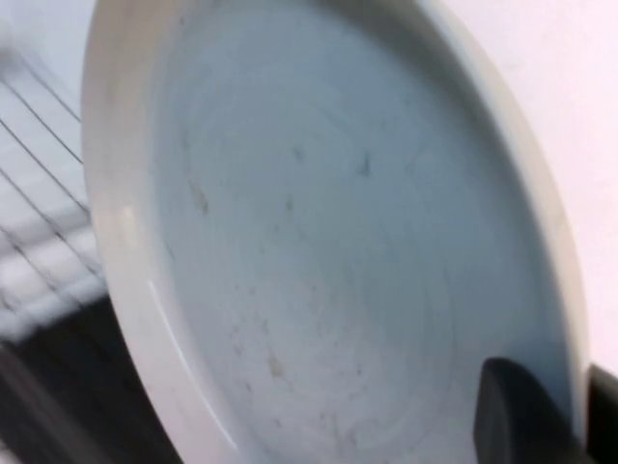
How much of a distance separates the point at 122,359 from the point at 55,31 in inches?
15.49

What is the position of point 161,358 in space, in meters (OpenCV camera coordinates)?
(-0.056, 0.048, 0.235)

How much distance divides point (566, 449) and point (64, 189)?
0.59 m

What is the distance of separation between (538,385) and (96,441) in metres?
0.41

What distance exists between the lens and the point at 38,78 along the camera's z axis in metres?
0.71

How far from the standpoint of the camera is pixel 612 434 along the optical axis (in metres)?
0.09

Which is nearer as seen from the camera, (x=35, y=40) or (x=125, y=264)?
(x=125, y=264)

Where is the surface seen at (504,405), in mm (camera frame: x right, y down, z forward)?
(32, 27, 94)

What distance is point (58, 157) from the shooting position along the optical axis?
0.63 m

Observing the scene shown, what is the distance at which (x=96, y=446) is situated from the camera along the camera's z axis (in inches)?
17.06

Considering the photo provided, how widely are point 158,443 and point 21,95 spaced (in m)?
0.45

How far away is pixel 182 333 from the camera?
0.780 ft

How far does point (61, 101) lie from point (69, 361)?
1.165 ft

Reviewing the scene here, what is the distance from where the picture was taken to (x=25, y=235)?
0.55 metres

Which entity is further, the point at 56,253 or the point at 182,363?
the point at 56,253

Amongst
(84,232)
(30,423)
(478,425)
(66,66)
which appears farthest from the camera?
(66,66)

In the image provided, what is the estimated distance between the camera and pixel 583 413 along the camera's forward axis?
0.10 metres

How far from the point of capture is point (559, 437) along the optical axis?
84 millimetres

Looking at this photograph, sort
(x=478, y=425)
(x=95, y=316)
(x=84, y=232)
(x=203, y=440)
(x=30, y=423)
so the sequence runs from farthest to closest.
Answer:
(x=84, y=232) > (x=95, y=316) > (x=30, y=423) > (x=203, y=440) > (x=478, y=425)

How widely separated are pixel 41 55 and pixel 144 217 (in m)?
0.56

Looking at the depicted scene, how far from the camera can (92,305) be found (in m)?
0.51

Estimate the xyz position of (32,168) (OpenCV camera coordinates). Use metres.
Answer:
(-0.276, -0.072, 0.603)
